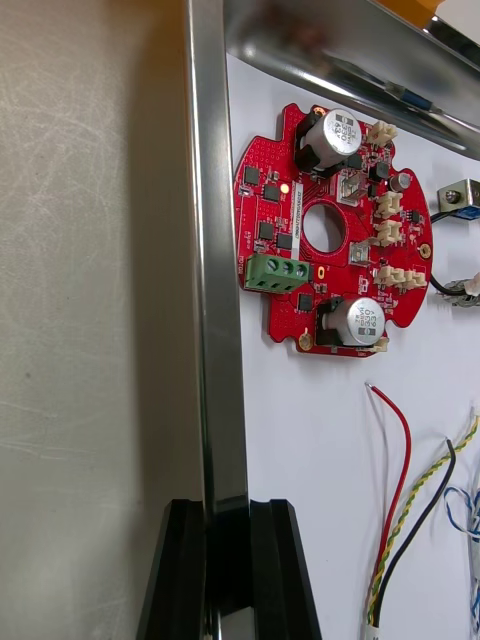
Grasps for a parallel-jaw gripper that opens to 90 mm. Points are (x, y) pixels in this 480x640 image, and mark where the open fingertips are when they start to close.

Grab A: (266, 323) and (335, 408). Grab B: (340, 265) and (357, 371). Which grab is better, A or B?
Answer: B

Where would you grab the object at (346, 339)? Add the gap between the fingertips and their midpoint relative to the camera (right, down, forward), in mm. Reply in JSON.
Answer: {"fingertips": [[338, 266], [339, 378]], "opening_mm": 38, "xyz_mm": [37, 1, 134]}

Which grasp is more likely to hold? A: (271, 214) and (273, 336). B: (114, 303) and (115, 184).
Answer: A

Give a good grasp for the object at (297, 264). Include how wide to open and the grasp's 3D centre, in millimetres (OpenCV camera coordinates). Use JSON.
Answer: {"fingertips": [[269, 324], [274, 226]], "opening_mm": 31, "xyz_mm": [13, -14, 124]}

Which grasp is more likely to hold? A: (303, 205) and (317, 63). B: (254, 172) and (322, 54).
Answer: A

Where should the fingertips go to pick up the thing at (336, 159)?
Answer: [[277, 87], [365, 198]]

